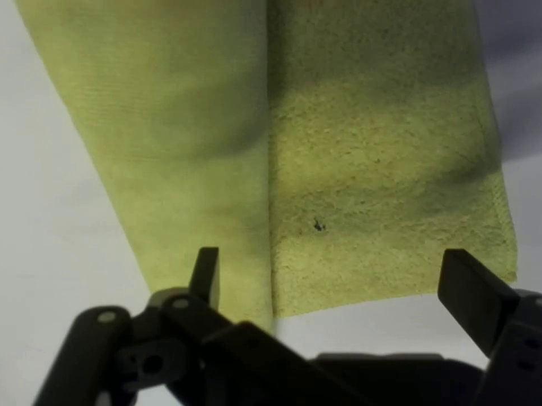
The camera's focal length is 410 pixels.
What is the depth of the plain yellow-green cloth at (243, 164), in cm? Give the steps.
Physical size ≈ 17.0 cm
Edge pixels: (94, 164), (499, 164)
Size in the image = 499 − 94 = 405 px
Distance = focal length × physical size ÷ size in the image = 410 × 17.0 ÷ 405 = 17.2 cm
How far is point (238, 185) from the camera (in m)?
0.180
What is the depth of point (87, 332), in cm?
10.1
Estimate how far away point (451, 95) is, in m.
0.151
